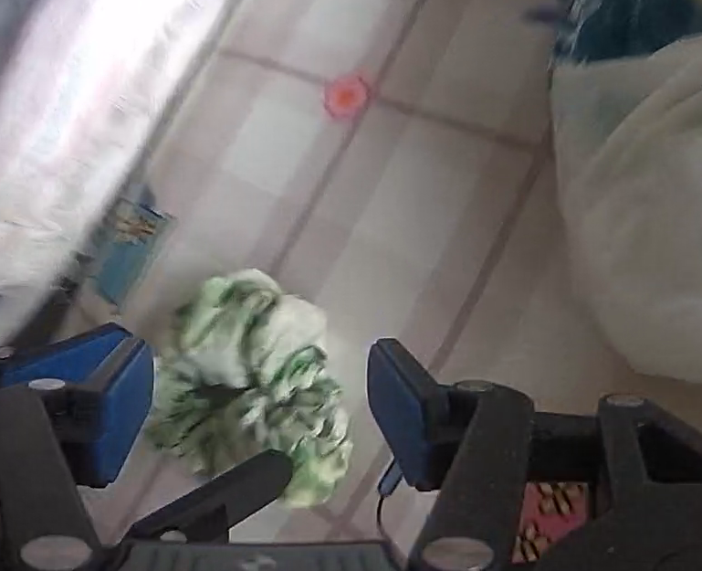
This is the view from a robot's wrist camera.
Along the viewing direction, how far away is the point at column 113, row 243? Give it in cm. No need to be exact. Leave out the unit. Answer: 32
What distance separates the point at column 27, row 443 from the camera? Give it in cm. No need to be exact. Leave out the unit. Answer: 7
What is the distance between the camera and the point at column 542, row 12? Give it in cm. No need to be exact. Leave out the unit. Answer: 25
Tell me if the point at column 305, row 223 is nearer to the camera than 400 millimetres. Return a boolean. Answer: True
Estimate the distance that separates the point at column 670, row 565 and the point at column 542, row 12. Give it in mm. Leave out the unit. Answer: 242
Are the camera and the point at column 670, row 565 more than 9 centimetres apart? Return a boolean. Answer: False
